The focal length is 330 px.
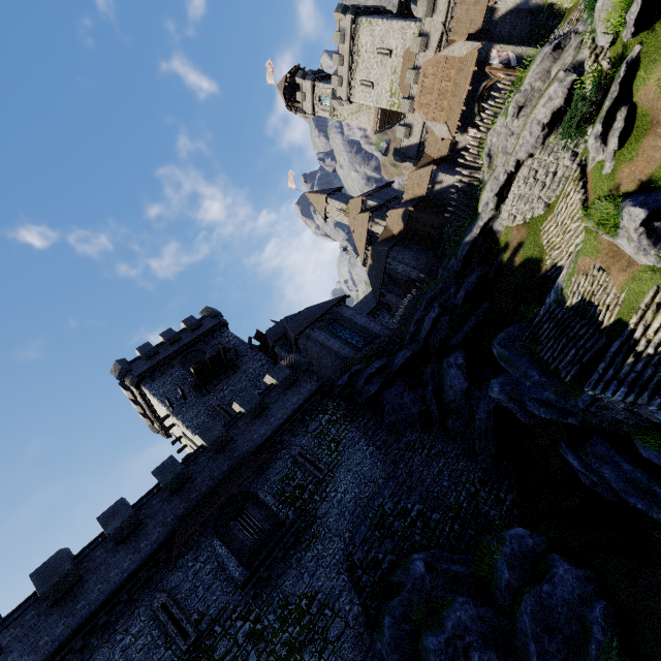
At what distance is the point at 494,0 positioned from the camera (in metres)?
24.2

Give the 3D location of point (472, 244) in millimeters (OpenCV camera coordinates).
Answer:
(9856, -5985, 22938)

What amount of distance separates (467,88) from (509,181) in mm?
10499

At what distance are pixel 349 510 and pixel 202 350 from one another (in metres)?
22.2

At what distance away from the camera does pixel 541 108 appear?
17469 millimetres

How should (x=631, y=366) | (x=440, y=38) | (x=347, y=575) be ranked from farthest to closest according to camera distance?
1. (x=440, y=38)
2. (x=347, y=575)
3. (x=631, y=366)

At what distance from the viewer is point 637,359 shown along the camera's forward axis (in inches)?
420

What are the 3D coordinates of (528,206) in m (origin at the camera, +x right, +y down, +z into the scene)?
(12.04, -7.58, 20.12)

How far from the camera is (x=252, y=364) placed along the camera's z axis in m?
32.5

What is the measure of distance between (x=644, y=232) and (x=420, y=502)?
15742mm

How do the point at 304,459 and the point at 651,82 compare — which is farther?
the point at 304,459

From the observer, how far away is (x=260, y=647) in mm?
14445

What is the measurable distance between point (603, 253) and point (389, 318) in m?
35.2

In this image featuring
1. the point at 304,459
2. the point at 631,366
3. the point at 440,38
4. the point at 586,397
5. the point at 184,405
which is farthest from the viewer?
the point at 440,38

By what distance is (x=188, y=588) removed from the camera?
51.7 feet

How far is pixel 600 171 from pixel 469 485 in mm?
16341

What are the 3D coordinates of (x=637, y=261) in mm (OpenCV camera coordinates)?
(10495, -2346, 11289)

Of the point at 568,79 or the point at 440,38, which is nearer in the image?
the point at 568,79

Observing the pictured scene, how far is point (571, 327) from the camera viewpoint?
47.3ft

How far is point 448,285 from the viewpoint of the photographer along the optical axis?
24.0m

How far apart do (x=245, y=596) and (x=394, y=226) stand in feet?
104

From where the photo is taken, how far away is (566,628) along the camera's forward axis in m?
11.2

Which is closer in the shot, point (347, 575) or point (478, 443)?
point (347, 575)
